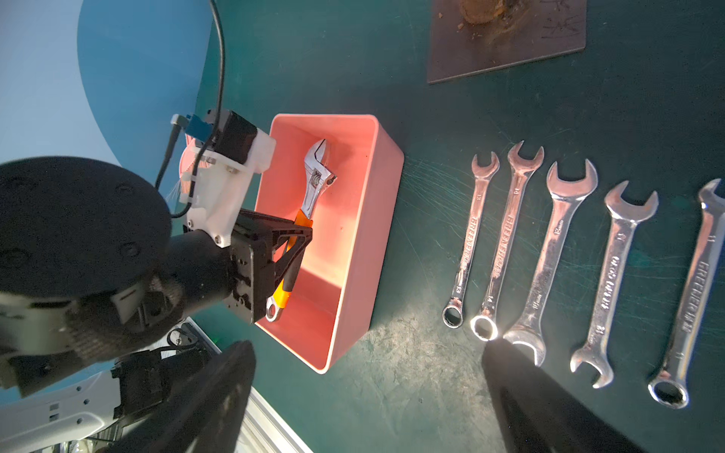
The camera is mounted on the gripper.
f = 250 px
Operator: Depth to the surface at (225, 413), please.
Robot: 82 mm
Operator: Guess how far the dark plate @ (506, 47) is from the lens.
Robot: 255 mm
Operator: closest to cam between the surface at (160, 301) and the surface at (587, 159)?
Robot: the surface at (160, 301)
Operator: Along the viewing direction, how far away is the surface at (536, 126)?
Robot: 236 mm
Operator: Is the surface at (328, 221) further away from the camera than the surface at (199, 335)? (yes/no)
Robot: no
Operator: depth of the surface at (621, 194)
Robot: 200 mm
